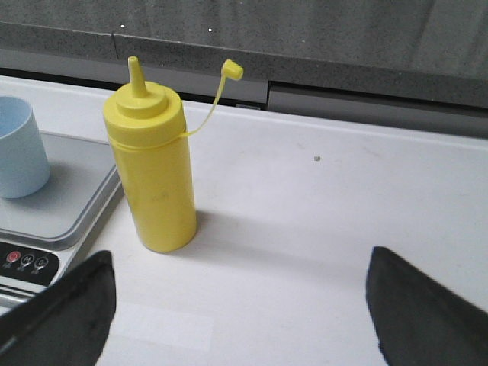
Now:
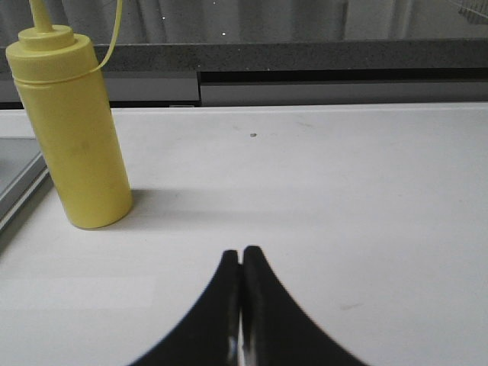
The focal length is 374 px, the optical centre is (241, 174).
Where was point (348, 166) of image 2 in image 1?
[411, 218]
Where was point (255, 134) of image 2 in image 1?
[319, 158]
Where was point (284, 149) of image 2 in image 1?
[346, 183]
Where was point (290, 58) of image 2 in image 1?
[370, 80]
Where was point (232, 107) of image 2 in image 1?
[299, 115]
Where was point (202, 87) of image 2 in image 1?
[271, 92]
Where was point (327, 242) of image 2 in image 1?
hidden
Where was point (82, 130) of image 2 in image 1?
[164, 184]
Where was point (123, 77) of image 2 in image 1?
[196, 73]
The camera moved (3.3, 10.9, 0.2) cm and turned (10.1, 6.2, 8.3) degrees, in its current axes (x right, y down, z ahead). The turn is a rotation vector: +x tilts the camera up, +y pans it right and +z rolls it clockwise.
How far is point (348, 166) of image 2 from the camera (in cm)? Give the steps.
Same point in image 1: (411, 218)
Lens distortion: small
Corrected for the turn = (411, 218) rotated by (-10.1, -6.2, -8.3) degrees = (378, 261)
Shift in y = 261 - 166 = 95 px
Pixels from centre = 261 - 174 = 87 px
Depth = (focal length × move down - pixels from centre × move ahead) / shift = (374 × 10.9 - 87 × 0.2) / 95 = (4076.6 - 17.4) / 95 = 4059.2 / 95 = 42.7 cm
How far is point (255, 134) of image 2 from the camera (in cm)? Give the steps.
Same point in image 1: (319, 158)
Lens distortion: small
Corrected for the turn = (319, 158) rotated by (-10.1, -6.2, -8.3) degrees = (280, 216)
Shift in y = 216 - 134 = 82 px
Pixels from centre = 216 - 174 = 42 px
Depth = (focal length × move down - pixels from centre × move ahead) / shift = (374 × 10.9 - 42 × 0.2) / 82 = (4076.6 - 8.4) / 82 = 4068.2 / 82 = 49.6 cm
